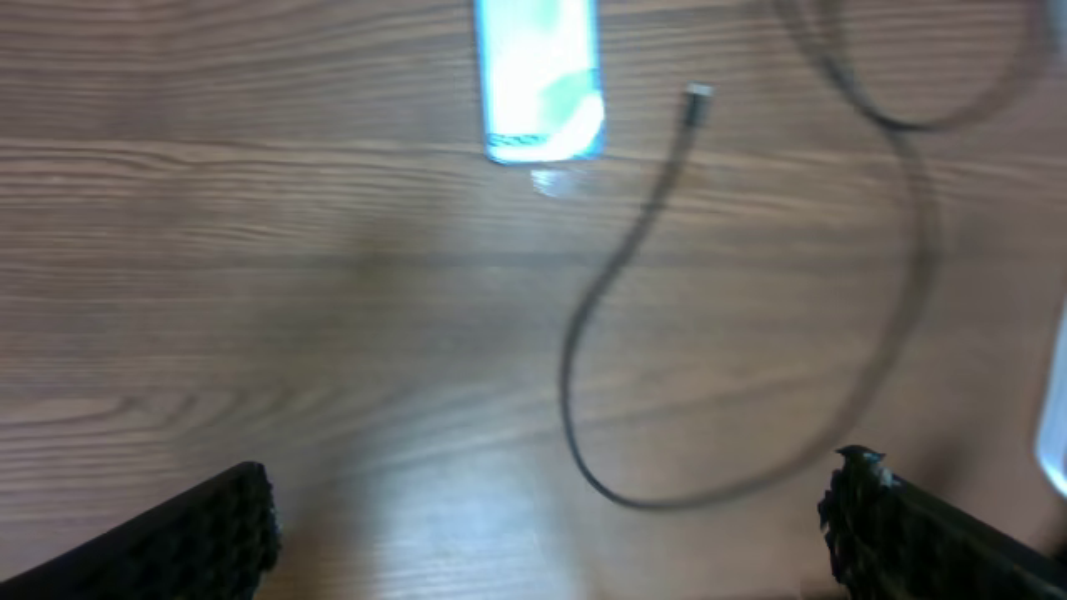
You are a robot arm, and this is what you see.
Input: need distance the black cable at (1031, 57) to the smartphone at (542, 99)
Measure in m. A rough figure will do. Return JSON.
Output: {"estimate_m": 0.39}
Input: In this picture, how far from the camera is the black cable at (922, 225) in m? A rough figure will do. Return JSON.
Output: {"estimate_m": 0.42}
